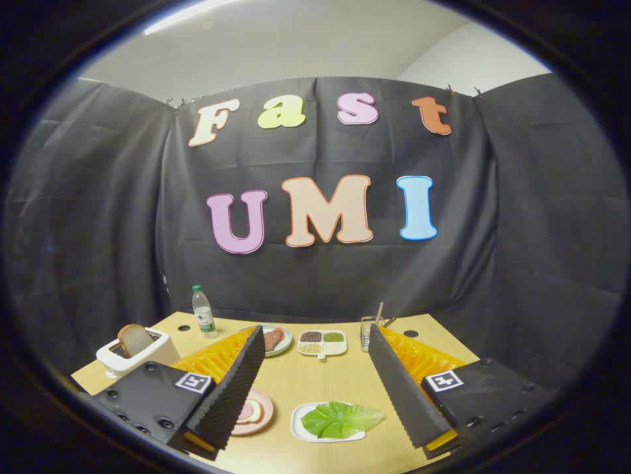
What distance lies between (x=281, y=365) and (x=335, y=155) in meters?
0.914

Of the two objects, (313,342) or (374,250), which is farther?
(374,250)

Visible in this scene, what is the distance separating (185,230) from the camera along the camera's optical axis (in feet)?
3.055

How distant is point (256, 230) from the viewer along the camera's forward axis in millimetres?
909

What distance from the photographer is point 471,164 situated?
806mm

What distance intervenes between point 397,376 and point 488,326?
126.2 centimetres

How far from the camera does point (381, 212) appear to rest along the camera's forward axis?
0.872 metres

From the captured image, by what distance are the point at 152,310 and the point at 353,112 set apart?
150.2 centimetres

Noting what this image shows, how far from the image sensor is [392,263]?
2.892 feet

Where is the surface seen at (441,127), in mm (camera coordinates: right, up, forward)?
(626, 648, 819)

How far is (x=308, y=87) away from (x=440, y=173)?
0.819 metres

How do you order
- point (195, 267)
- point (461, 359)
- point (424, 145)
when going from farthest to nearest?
point (195, 267) > point (424, 145) > point (461, 359)

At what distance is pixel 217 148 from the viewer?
89.5 cm

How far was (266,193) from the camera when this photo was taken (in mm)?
895

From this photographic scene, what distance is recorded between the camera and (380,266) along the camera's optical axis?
2.906 feet

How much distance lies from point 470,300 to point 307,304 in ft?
2.754

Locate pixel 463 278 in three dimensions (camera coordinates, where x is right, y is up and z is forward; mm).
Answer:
(712, -220, 843)

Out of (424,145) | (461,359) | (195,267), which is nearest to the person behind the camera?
(461,359)

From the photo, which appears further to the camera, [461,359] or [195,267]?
[195,267]

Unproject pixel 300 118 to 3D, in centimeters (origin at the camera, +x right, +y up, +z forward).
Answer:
(-7.4, 63.3, 85.9)

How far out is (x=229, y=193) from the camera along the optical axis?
90.5 centimetres

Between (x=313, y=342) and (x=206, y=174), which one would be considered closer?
(x=313, y=342)

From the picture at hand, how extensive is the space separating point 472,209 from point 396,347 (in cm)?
100.5
